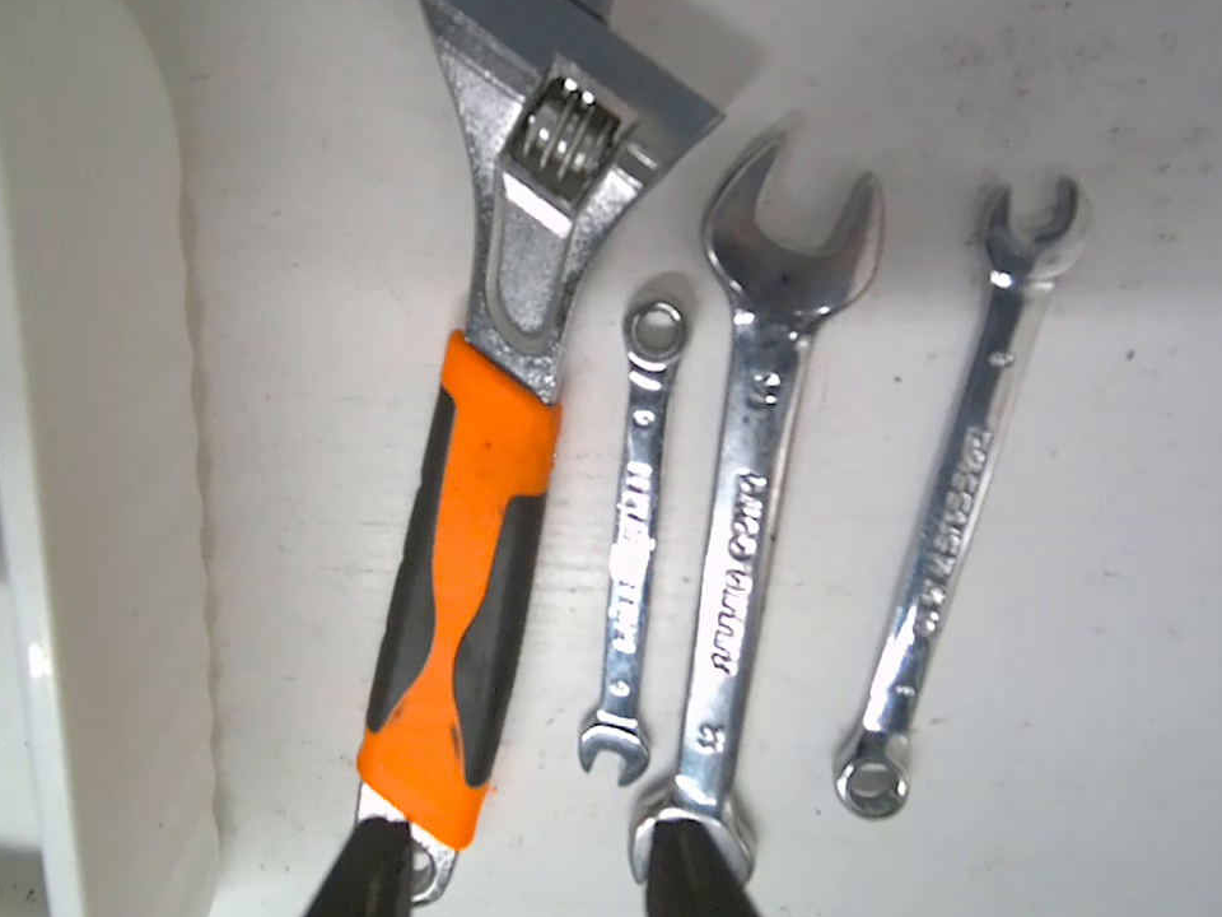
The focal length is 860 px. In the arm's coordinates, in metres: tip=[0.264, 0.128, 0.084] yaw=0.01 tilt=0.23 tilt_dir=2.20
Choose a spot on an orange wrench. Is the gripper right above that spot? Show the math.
Orange wrench: at (474, 547)
Going straight down, the gripper lands at: (566, 539)
Offset right in the picture ~ -0.016 m
Offset up in the picture ~ 0.005 m
Picture right, in the arm's axes = (cos(yaw), sin(yaw)) = (cos(0.01), sin(0.01)) = (1.000, 0.010)
Picture up, in the arm's axes = (-sin(yaw), cos(yaw)) = (-0.010, 1.000)
Move = offset right * picture right + offset up * picture up = -0.016 * (1.000, 0.010) + 0.005 * (-0.010, 1.000) = (-0.016, 0.005) m
New position = tip + move = (0.264, 0.128) + (-0.016, 0.005) = (0.248, 0.133) m
Length of the move = sqrt((-0.016)**2 + 0.005**2) = 0.017 m
Lined up (within 0.02 m)? 0.017 < 0.02, so yes
